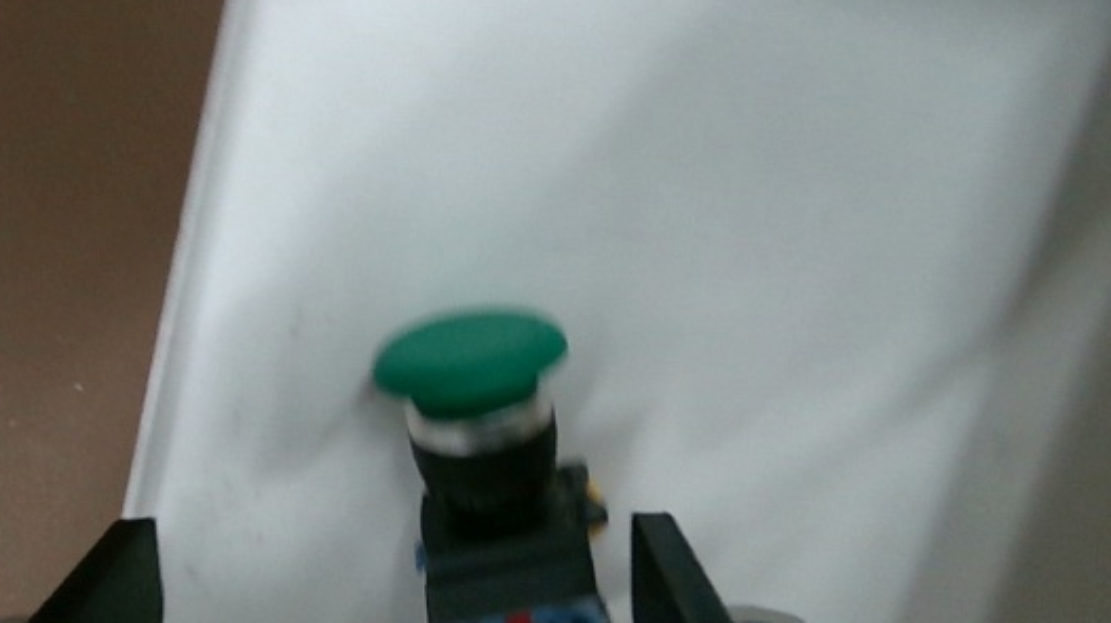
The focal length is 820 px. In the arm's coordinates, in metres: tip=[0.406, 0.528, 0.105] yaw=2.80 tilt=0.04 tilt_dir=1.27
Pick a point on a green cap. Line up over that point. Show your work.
Green cap: at (474, 362)
Spot straight below the gripper: (405, 429)
Offset right in the image ~ 0.018 m
Offset up in the image ~ 0.018 m
Image right, in the arm's axes = (cos(yaw), sin(yaw)) = (cos(2.80), sin(2.80)) = (-0.942, 0.335)
Image up, in the arm's axes = (-sin(yaw), cos(yaw)) = (-0.335, -0.942)
Move = offset right * image right + offset up * image up = 0.018 * (-0.942, 0.335) + 0.018 * (-0.335, -0.942) = (-0.023, -0.011) m
Goal = tip + move = (0.406, 0.528) + (-0.023, -0.011) = (0.383, 0.517) m
Length of the move = sqrt((-0.023)**2 + (-0.011)**2) = 0.025 m
Already lined up (within 0.02 m)? 0.025 >= 0.02, so no
